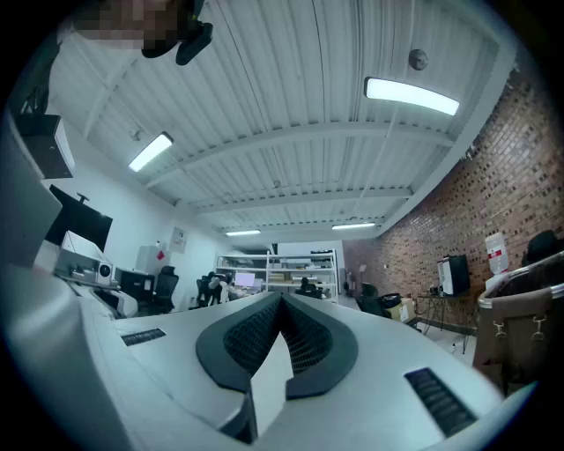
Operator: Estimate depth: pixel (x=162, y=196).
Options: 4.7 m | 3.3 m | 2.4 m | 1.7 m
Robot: 4.7 m
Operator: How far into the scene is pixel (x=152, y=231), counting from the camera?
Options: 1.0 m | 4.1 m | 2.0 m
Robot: 4.1 m
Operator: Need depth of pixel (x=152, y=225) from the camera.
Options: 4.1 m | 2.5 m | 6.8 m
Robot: 4.1 m
